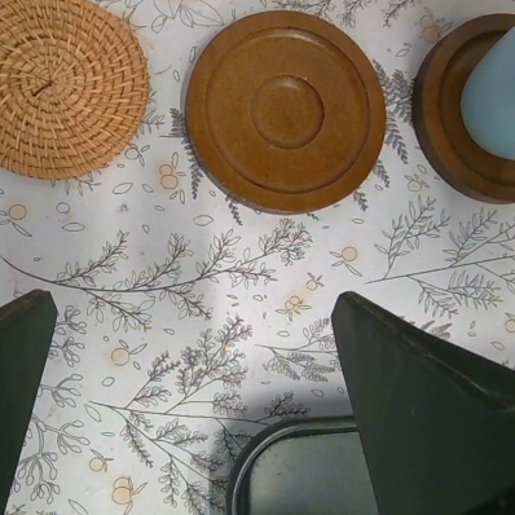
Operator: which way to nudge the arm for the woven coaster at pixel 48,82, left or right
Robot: left
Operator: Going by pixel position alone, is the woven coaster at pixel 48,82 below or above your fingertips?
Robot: above
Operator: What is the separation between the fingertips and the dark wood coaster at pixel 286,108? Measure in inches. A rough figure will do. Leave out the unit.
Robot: 6
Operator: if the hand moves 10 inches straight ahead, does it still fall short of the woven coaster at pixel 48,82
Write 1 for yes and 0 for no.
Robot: 0
